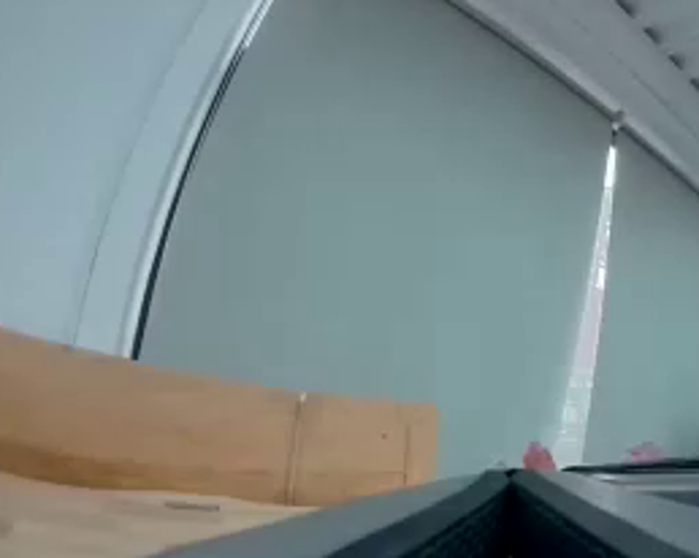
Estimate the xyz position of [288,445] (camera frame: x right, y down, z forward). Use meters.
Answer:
(-0.167, 0.410, 1.040)

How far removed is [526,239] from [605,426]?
42.74 inches

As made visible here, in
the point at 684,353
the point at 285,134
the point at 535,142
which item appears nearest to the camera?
the point at 285,134

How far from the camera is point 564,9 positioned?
154.1cm

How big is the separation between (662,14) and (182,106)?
7.437 ft

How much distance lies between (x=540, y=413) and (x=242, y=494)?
1.230 m

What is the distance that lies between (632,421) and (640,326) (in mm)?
555

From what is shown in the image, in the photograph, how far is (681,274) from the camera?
204.3cm

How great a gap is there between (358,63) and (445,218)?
64.7 cm

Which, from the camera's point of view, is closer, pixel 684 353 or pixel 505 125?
pixel 505 125

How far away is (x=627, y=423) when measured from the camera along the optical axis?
1775 mm

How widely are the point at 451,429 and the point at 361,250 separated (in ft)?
2.388

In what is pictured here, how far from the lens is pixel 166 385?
0.972 meters

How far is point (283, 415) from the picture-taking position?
104.6 centimetres

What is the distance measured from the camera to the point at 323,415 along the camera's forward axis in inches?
42.36

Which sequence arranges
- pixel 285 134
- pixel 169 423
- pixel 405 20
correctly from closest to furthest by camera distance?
pixel 169 423 < pixel 285 134 < pixel 405 20

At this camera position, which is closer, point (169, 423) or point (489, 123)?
point (169, 423)

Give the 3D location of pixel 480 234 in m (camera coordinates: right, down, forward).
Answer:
(0.502, -0.179, 1.545)

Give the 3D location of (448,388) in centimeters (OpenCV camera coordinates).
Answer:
(34.3, 40.7, 145.4)

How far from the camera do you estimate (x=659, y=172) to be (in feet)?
6.640

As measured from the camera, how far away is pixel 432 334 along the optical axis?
57.04 inches

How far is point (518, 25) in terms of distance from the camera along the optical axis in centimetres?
161.5
